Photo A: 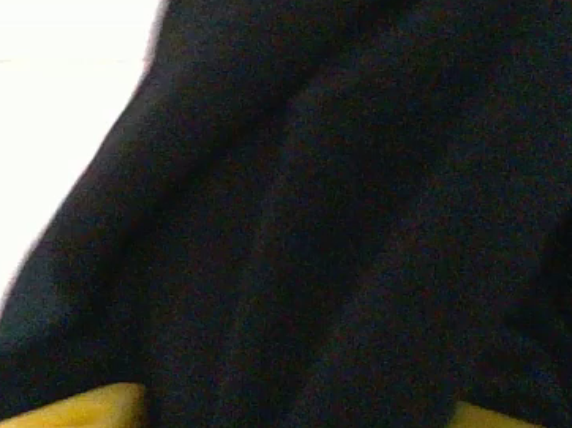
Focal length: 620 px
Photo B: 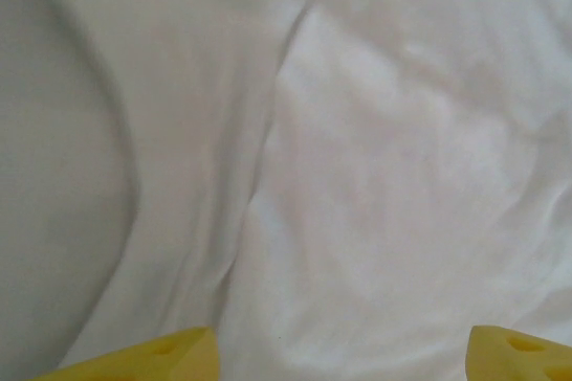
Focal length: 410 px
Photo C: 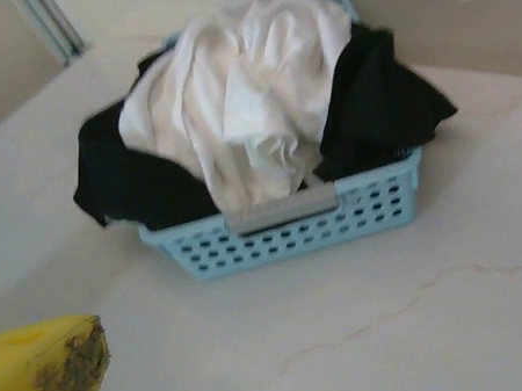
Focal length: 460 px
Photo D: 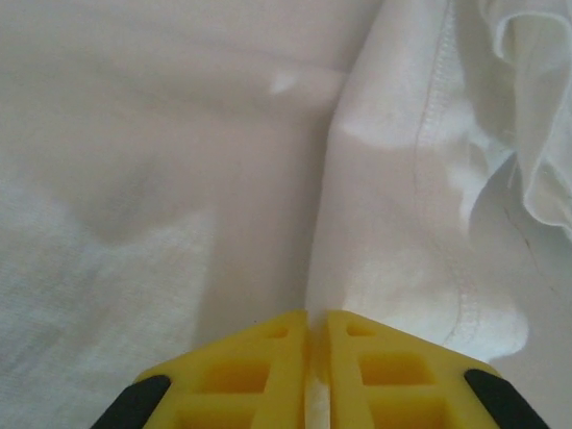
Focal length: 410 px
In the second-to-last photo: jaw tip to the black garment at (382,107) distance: 223 mm
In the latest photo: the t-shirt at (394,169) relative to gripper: Right by 24 mm, up by 19 mm, forward by 47 mm
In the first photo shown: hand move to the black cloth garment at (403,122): Right by 18 mm, up by 45 mm, forward by 4 mm
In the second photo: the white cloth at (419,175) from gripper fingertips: 125 mm
